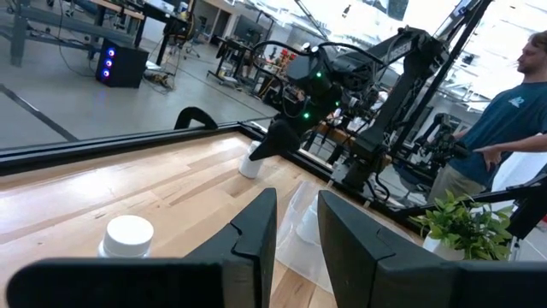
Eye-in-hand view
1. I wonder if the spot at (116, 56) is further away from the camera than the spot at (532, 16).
nope
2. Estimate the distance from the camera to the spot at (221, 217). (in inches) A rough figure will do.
17 inches
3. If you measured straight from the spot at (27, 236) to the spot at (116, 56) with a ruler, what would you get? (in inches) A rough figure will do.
130 inches
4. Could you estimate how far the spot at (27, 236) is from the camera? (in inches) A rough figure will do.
11 inches
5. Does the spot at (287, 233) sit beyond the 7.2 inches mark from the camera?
yep
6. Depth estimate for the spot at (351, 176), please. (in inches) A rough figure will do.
30 inches
